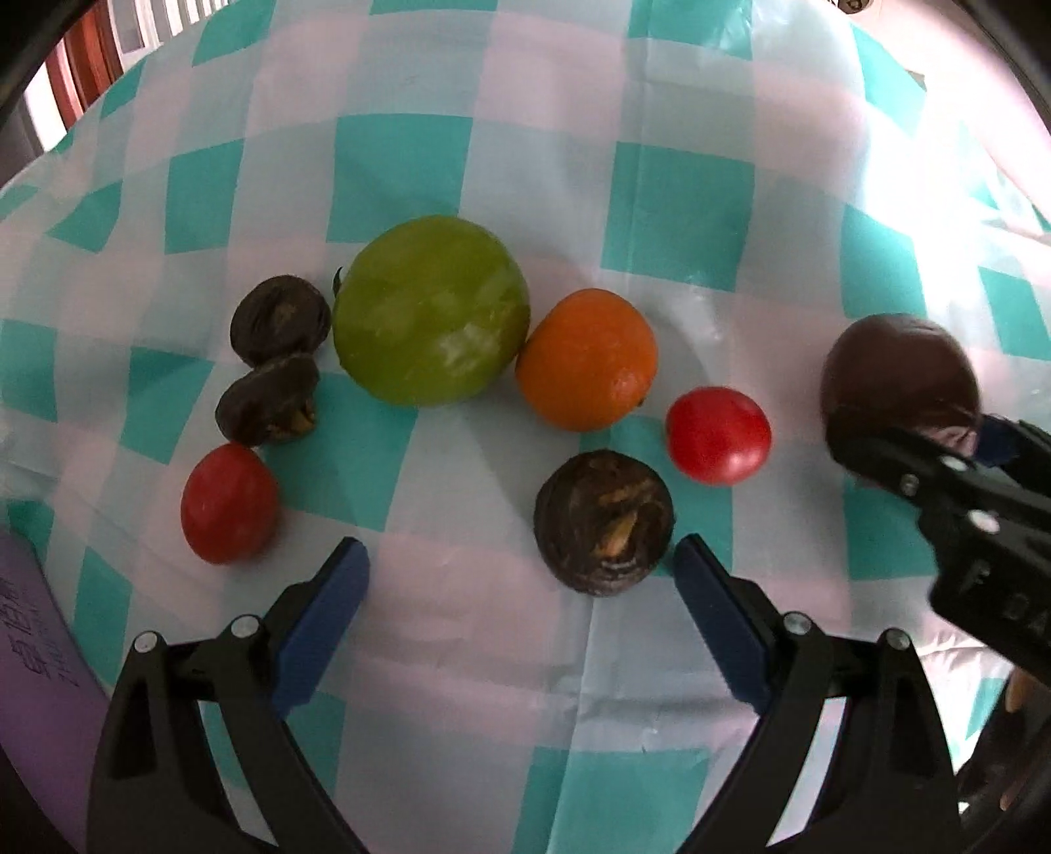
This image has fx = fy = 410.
[request] Does the orange fruit seen at (585, 368) measure under 20 mm across? Write 1 for yes and 0 for no.
[reply] 0
[request] Assuming the small red tomato seen at (231, 505) stays put, should the orange fruit seen at (585, 368) be carried down or up in the picture to reach it?
[reply] down
[request] one word, left or right: which side of the orange fruit seen at (585, 368) is the small red tomato seen at (231, 505) on in the picture?
[reply] left
[request] To bring the big green tomato seen at (432, 303) to the small red tomato seen at (231, 505), should the robot move it toward the left or the right side of the image?
[reply] left
[request] Which vertical direction in the frame gets the big green tomato seen at (432, 303) over to the small red tomato seen at (231, 505)?
[reply] down
